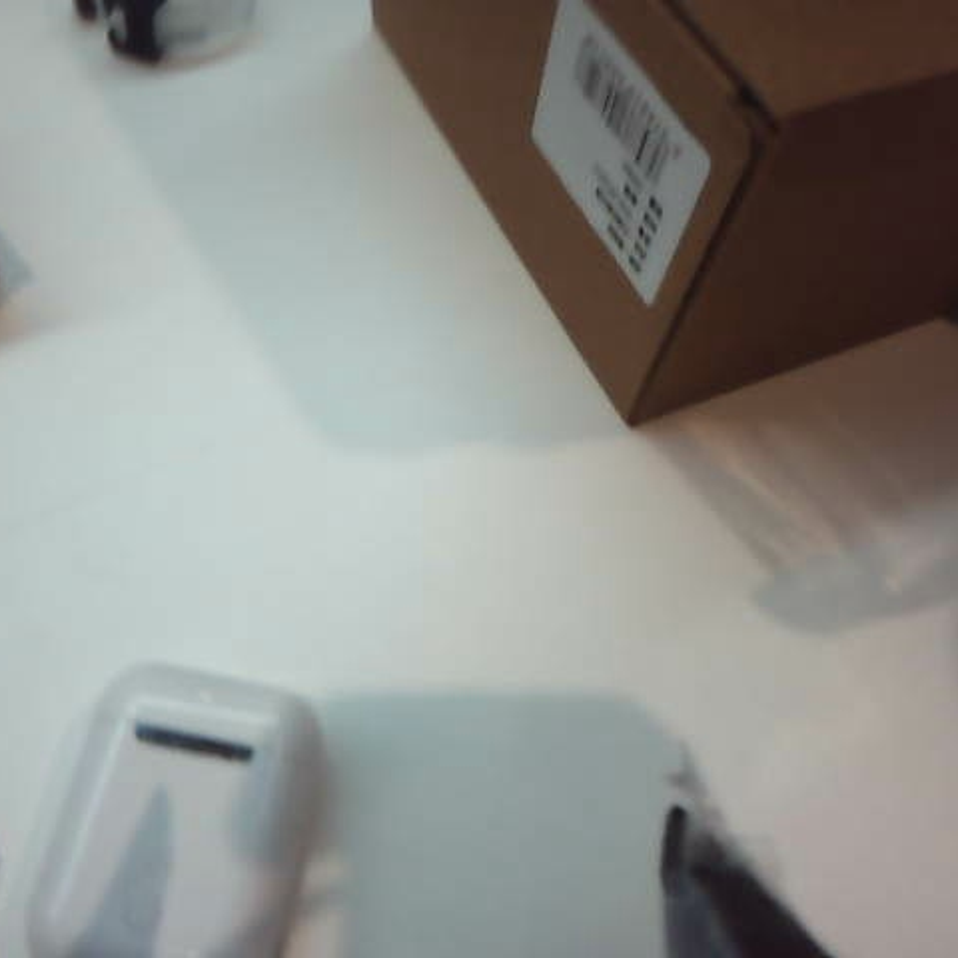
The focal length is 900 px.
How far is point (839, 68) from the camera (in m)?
0.16
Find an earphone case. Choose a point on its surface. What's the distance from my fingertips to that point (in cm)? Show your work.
Where the fingertips would meet: pixel (319, 844), depth ≈ 9.5 cm
Earphone case: pixel (172, 819), depth ≈ 15.7 cm
Forward = object depth - fingertip depth = 15.7 - 9.5 = 6.2 cm
Right of the fingertips ≈ -3.1 cm
Down from the fingertips ≈ 2.1 cm
Total distance = √(forward² + right² + down²) = √(6.2² + (-3.1)² + 2.1²) = 7.2 cm
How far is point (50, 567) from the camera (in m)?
0.20
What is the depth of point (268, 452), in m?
0.22
